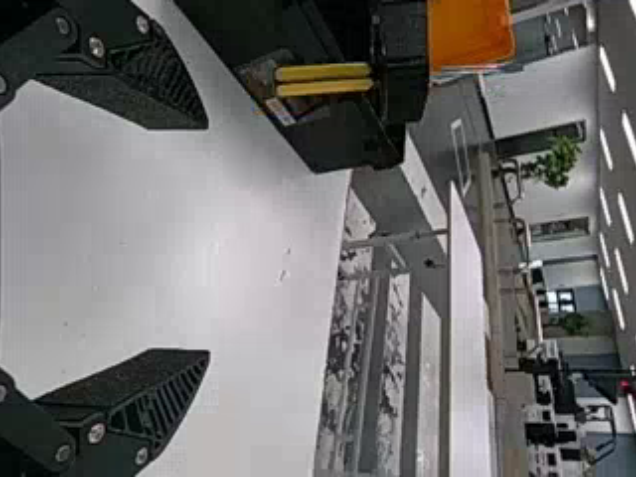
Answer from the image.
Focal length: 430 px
**Question:** How far apart, point to point, are the surface at (305, 48) and the surface at (110, 315), in feet?
**Answer:** 1.1 feet

**Question:** how far away is the surface at (263, 171) from the surface at (561, 110)
Answer in feet.
**Answer:** 32.7 feet

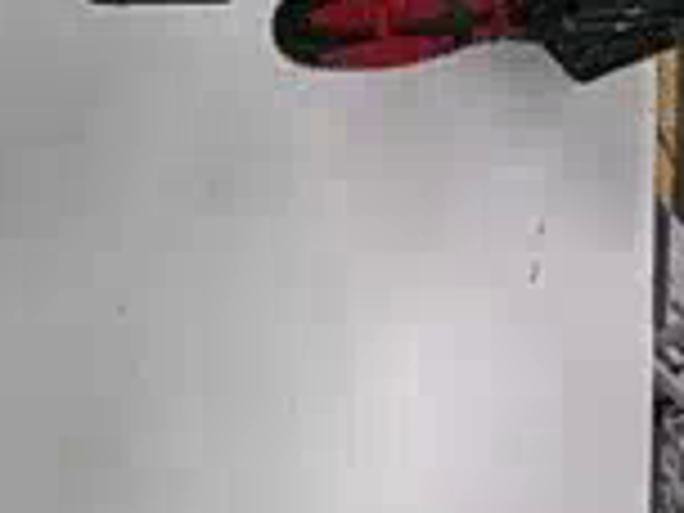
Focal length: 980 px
**Question:** How far apart, point to point, are the surface at (560, 492) and the surface at (254, 236), in feet?
**Answer:** 0.8 feet

**Question:** how far away is the surface at (443, 380) from the surface at (425, 492)
Answer in feet.
**Answer:** 0.2 feet

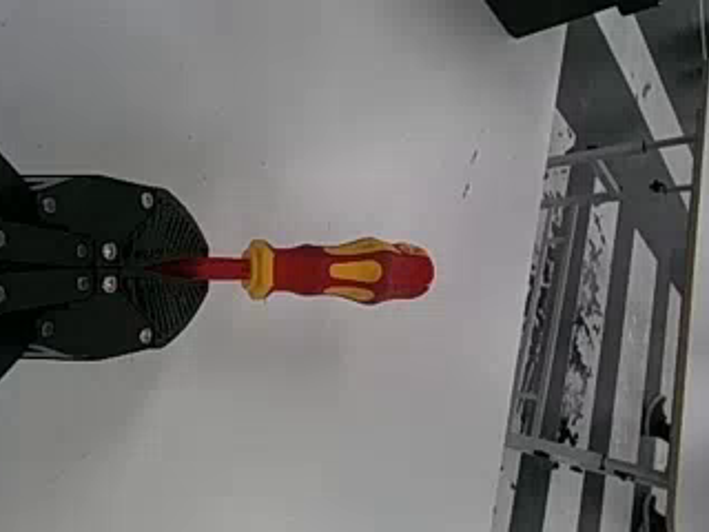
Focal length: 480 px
**Question:** How far apart, point to point, are the surface at (672, 242) and the surface at (685, 453), in feet?
**Answer:** 11.1 feet

**Question:** how far away is the surface at (566, 162) from the surface at (72, 76)
Answer in feet.
**Answer:** 5.6 feet

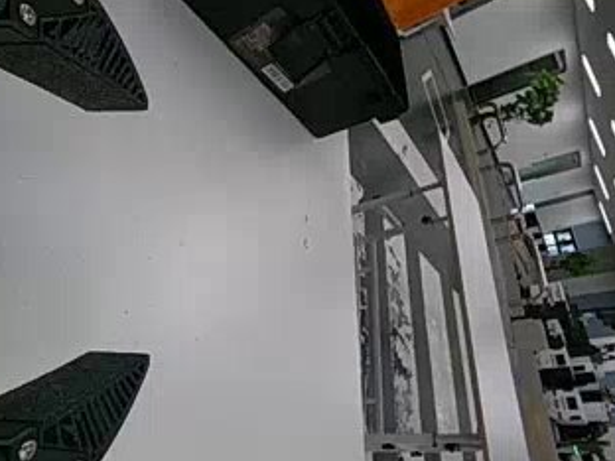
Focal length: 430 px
**Question:** How far apart, point to point, are the surface at (253, 144) and the surface at (136, 322), in feet?
**Answer:** 0.9 feet

**Question:** how far away is the surface at (582, 156) from the surface at (353, 201)
Answer in feet.
**Answer:** 30.5 feet

